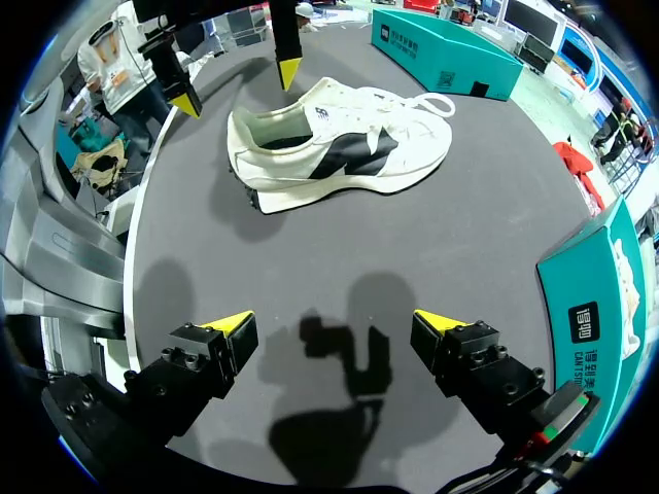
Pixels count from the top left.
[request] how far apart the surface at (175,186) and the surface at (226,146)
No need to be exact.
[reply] 11 centimeters
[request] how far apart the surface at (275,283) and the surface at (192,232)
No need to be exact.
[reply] 15 centimeters
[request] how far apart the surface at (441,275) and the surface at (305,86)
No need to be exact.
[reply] 44 centimeters
